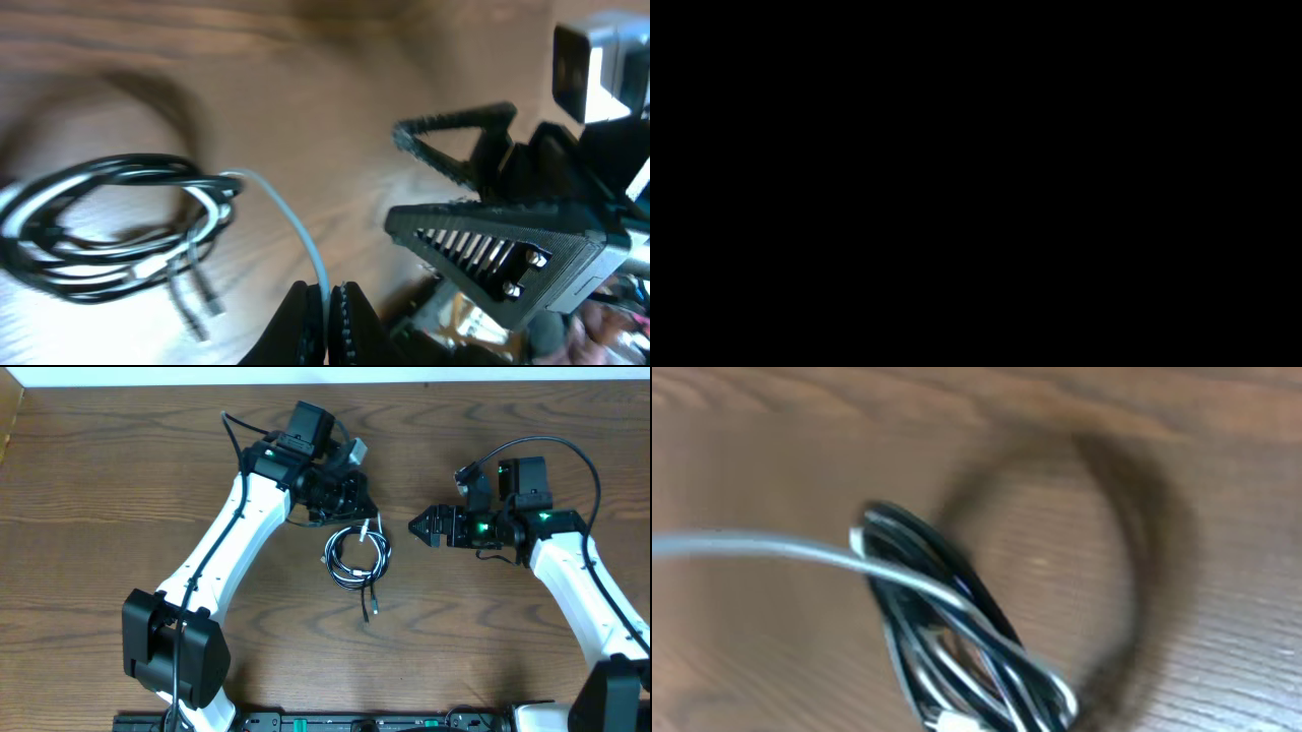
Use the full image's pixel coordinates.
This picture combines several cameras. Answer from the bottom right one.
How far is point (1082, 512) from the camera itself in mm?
250

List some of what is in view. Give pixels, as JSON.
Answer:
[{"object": "coil", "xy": [973, 659]}]

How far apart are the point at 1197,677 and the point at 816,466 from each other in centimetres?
24.4

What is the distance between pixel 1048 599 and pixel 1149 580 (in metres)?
0.047

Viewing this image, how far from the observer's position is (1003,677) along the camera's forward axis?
217 mm

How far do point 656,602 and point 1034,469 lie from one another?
0.362m

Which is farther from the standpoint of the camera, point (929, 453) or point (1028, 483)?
point (929, 453)

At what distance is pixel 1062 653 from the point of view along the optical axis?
255 millimetres

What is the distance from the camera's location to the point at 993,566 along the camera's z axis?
28.2cm

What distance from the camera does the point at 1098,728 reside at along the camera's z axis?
9.50 inches

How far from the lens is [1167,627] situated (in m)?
0.223

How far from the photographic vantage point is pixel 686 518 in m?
0.479

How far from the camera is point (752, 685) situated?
1.370ft

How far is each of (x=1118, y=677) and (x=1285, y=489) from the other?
0.091 m

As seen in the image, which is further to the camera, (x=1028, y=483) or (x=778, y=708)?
(x=778, y=708)

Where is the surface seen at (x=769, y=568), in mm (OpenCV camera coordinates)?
(-121, 12, 404)

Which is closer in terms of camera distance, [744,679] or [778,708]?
[778,708]

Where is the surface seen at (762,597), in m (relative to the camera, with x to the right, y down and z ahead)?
(-0.127, 0.031, 0.409)
